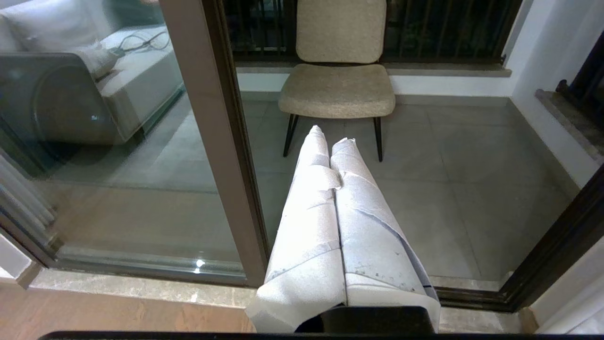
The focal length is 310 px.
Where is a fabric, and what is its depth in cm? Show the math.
Pixel: (326, 92)
Opposite edges: (282, 90), (393, 92)
Apparent size = √((393 - 282)² + (92 - 90)²) = 111 px
True size ≈ 62.9 cm
Depth = focal length · true size / apparent size = 310 · 62.9 / 111 = 175.7 cm
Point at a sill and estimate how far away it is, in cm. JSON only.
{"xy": [399, 69], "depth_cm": 218.6}
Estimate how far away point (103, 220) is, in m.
1.06
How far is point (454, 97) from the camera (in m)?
2.26
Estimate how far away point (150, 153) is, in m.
0.81
